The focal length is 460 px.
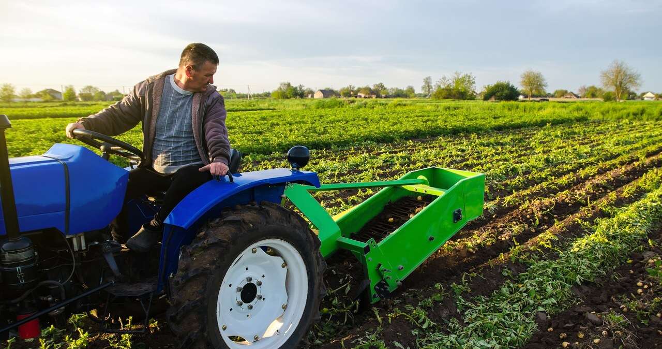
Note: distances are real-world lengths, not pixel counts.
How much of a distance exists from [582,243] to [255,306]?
11.1ft

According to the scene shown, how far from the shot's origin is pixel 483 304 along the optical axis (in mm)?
3393

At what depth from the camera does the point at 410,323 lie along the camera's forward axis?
122 inches

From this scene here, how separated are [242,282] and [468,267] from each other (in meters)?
2.37

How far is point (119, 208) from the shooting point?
249 cm

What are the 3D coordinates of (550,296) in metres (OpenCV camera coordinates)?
(1.68, 0.94, 3.48)

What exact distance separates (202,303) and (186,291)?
0.33 ft

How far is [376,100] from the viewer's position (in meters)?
51.4

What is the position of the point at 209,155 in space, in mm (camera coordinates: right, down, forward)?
(-753, -117, 2816)

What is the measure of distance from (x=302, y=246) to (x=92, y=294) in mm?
1155

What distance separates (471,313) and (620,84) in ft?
226

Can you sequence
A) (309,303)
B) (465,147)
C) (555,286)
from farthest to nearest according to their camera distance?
(465,147), (555,286), (309,303)

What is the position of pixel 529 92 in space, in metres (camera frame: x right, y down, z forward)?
(31.78, -13.02, 72.75)

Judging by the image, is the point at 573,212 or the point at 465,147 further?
the point at 465,147

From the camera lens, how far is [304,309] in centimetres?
277

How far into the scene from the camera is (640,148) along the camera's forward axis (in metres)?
11.2

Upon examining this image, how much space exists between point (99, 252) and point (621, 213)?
552 centimetres

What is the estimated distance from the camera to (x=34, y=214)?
6.98ft

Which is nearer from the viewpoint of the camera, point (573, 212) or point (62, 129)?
point (573, 212)

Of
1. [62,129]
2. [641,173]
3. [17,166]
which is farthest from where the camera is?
[62,129]

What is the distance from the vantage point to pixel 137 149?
277cm

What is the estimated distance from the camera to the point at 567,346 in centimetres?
291
